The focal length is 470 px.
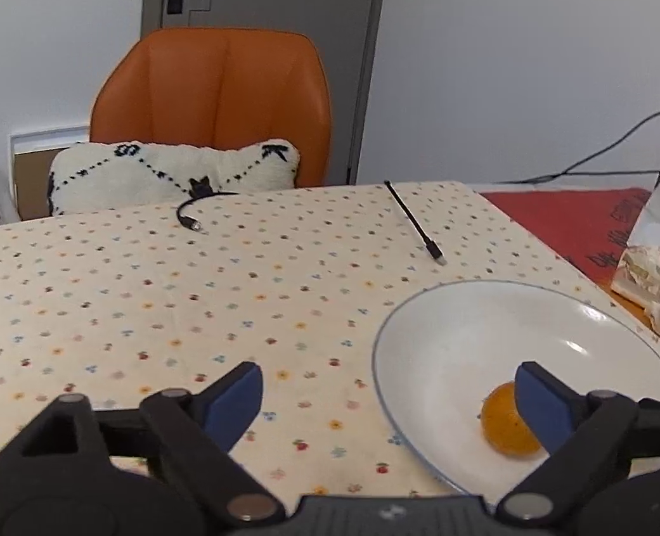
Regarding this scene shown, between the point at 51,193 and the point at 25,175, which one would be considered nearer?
the point at 51,193

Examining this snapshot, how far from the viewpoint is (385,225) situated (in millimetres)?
492

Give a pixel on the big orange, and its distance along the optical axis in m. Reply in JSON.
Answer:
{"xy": [507, 430], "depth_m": 0.230}

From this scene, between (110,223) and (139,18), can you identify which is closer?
(110,223)

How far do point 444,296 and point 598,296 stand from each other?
0.19 m

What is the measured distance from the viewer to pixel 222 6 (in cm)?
141.8

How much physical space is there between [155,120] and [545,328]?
0.81 meters

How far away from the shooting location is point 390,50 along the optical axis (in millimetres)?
1603

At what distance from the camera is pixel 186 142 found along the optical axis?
34.88 inches

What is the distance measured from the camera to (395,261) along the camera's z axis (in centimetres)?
43.1

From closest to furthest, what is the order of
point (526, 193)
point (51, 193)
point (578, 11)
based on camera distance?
point (526, 193) < point (51, 193) < point (578, 11)

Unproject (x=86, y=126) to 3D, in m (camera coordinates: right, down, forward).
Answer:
(-0.873, -0.485, 1.456)

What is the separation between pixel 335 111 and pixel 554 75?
991mm

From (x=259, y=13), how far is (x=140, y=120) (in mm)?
893

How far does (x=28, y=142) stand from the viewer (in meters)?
1.36

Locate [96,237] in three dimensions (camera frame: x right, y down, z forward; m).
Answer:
(-0.229, -0.028, 0.421)

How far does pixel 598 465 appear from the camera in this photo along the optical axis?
6.5 centimetres

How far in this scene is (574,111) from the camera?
93.4 centimetres
